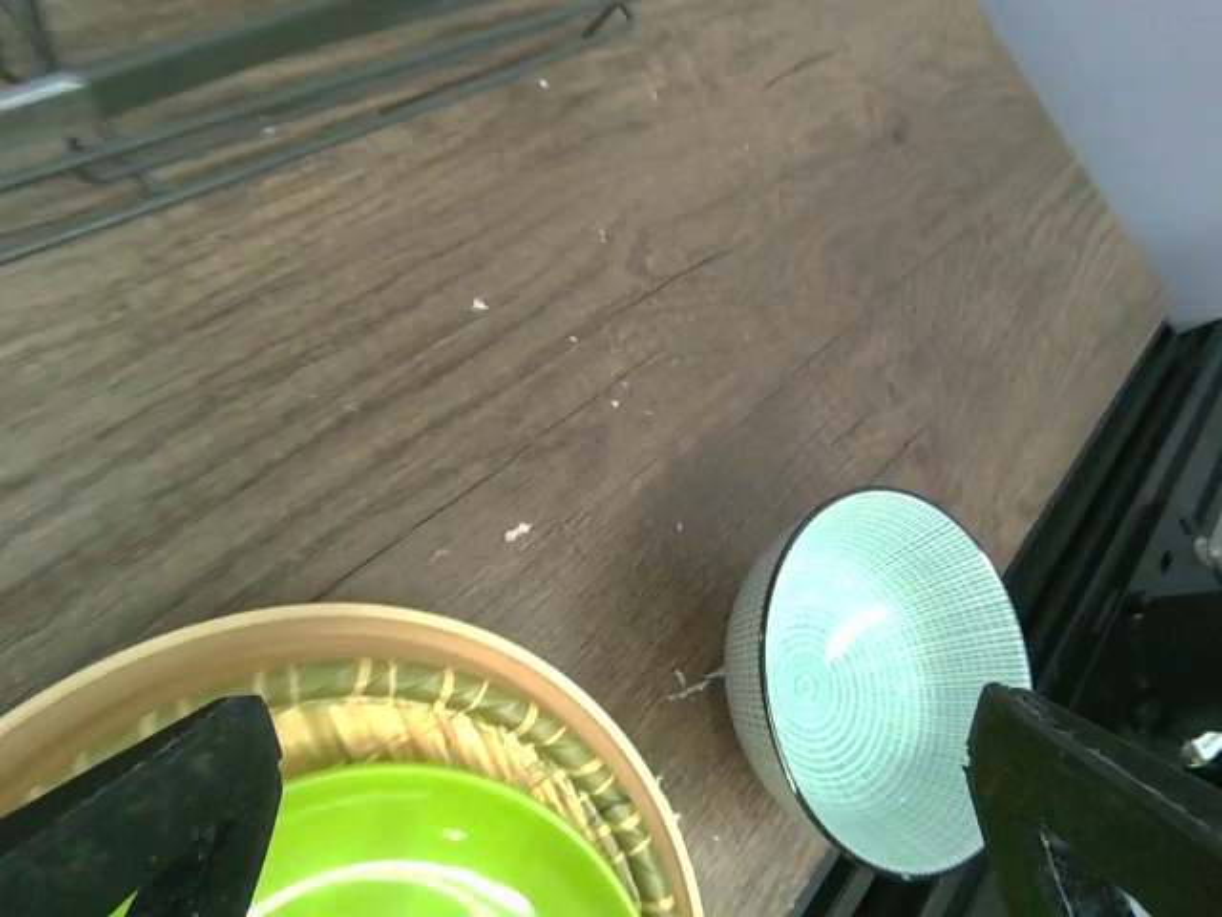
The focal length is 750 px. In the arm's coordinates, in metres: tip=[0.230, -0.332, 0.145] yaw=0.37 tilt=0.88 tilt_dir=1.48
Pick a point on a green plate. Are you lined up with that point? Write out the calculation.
Green plate: at (375, 839)
Spot straight below the gripper: (418, 731)
Gap right in the picture ~ -0.008 m
Gap up in the picture ~ -0.024 m
Picture right, in the arm's axes = (cos(yaw), sin(yaw)) = (cos(0.37), sin(0.37)) = (0.932, 0.362)
Picture up, in the arm's axes = (-sin(yaw), cos(yaw)) = (-0.362, 0.932)
Move = gap right * picture right + gap up * picture up = -0.008 * (0.932, 0.362) + (-0.024) * (-0.362, 0.932) = (0.001, -0.025) m
Target = tip + move = (0.230, -0.332) + (0.001, -0.025) = (0.231, -0.357) m
Distance to move = sqrt(0.001**2 + (-0.025)**2) = 0.025 m
Lined up (within 0.02 m)? 0.025 >= 0.02, so no
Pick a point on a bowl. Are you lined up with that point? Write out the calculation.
Bowl: at (871, 621)
Spot straight below the gripper: (418, 731)
Gap right in the picture ~ 0.163 m
Gap up in the picture ~ 0.036 m
Picture right, in the arm's axes = (cos(yaw), sin(yaw)) = (cos(0.37), sin(0.37)) = (0.932, 0.362)
Picture up, in the arm's axes = (-sin(yaw), cos(yaw)) = (-0.362, 0.932)
Move = gap right * picture right + gap up * picture up = 0.163 * (0.932, 0.362) + 0.036 * (-0.362, 0.932) = (0.139, 0.093) m
Target = tip + move = (0.230, -0.332) + (0.139, 0.093) = (0.369, -0.239) m
Distance to move = sqrt(0.139**2 + 0.093**2) = 0.167 m
Lined up (within 0.02 m)? 0.167 >= 0.02, so no
